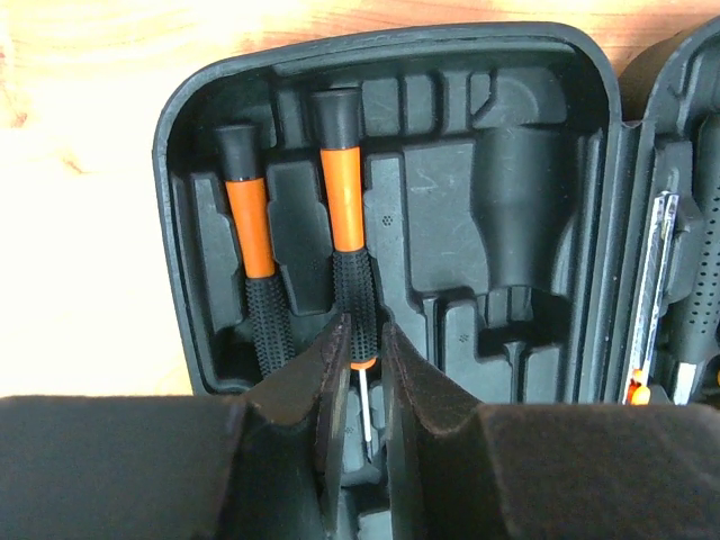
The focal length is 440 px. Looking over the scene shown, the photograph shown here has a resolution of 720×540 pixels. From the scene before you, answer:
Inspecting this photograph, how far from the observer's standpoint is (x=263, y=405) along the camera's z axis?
0.075m

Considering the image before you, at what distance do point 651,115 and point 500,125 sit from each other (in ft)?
0.152

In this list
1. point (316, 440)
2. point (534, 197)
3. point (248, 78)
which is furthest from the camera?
point (534, 197)

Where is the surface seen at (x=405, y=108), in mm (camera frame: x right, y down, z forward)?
(13, -56, 150)

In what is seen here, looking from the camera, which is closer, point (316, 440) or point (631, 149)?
point (316, 440)

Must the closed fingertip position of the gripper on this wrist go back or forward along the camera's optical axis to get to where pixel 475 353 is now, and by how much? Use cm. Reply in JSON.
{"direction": "forward", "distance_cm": 2.0}

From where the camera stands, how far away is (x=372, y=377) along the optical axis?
16.8 centimetres

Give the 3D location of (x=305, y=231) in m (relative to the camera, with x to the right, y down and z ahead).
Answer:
(-0.020, -0.014, 0.141)

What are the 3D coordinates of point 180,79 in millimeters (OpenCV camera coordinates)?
(-61, -63, 142)

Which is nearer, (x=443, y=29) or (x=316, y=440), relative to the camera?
(x=316, y=440)

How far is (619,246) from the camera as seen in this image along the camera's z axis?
0.515 feet

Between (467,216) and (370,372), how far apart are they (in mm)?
68

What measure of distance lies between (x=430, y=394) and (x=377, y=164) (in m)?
0.078

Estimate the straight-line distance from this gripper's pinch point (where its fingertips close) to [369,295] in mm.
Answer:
11

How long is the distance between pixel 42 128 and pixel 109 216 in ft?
0.109

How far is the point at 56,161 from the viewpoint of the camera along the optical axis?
0.475 ft

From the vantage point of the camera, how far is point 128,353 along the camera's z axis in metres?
0.173

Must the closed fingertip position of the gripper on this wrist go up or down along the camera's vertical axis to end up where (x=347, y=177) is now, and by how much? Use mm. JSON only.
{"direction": "up", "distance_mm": 47}

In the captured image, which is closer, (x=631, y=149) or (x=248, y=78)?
(x=248, y=78)

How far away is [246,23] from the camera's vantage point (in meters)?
0.139

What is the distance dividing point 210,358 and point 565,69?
0.486ft

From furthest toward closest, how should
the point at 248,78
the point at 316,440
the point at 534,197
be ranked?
the point at 534,197 > the point at 248,78 > the point at 316,440

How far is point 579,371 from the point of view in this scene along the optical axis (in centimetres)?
17.5

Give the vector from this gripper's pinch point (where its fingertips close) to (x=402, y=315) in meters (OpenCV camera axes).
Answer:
(0.013, -0.004, 0.008)

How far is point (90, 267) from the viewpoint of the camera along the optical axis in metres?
0.159

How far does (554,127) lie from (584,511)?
0.151m

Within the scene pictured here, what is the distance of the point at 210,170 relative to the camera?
13.0 centimetres
